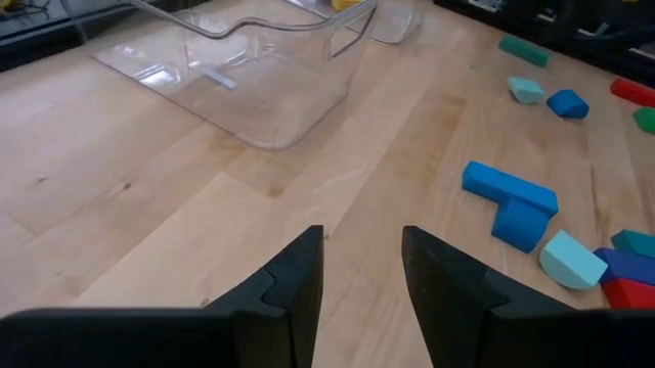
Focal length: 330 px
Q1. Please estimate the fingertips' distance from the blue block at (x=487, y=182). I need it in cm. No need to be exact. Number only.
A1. 20

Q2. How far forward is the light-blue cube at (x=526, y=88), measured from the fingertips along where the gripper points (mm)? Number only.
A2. 314

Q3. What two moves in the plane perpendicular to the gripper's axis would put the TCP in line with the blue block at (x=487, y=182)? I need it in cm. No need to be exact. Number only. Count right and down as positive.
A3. 12, 3

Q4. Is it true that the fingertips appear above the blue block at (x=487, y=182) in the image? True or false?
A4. False.

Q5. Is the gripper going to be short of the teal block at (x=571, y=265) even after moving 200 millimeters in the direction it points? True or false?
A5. False.

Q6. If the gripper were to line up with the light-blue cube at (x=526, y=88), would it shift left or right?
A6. right

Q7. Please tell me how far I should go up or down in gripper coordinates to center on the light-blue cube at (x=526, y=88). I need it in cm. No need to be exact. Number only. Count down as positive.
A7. -3

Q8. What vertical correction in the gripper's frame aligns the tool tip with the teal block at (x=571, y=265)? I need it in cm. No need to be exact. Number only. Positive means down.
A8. 7

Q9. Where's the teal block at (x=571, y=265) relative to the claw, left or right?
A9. right

